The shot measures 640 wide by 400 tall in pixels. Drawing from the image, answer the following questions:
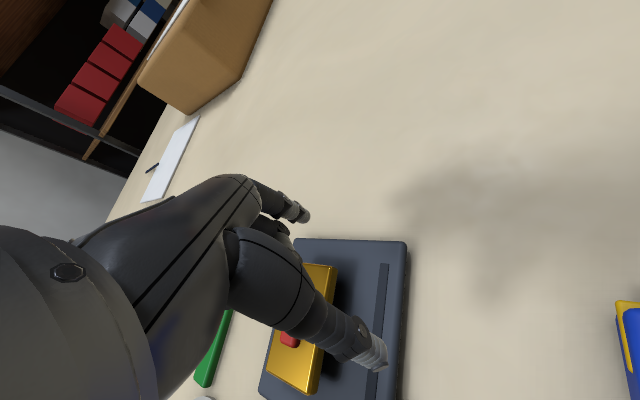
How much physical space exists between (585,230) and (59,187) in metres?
3.06

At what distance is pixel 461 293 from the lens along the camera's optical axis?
170mm

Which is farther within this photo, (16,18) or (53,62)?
(53,62)

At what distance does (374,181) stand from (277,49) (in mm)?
519

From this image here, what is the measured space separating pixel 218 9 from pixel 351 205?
2.308 ft

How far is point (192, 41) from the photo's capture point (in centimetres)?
59.8

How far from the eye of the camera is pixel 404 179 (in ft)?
0.77

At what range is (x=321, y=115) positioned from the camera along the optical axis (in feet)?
1.20

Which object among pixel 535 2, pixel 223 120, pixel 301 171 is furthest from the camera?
pixel 223 120

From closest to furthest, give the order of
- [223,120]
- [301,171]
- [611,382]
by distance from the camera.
[611,382]
[301,171]
[223,120]

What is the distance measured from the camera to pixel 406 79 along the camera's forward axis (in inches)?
11.23

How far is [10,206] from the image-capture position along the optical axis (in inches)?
73.89

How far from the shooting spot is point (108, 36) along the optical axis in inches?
63.42

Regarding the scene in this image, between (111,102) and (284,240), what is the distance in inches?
112.94

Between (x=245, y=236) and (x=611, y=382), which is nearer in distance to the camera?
(x=245, y=236)

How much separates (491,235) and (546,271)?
3.5 cm

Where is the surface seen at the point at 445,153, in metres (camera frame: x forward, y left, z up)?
(0.219, -0.112, 0.041)

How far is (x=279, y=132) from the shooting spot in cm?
42.8

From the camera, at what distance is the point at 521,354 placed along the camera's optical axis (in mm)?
141

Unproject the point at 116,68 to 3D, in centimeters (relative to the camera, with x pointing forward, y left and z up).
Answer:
(163.0, 135.1, 87.3)

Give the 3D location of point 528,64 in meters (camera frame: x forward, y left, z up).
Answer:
(0.203, -0.173, 0.112)

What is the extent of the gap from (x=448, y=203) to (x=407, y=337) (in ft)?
0.35

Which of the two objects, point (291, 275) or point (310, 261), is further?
point (310, 261)
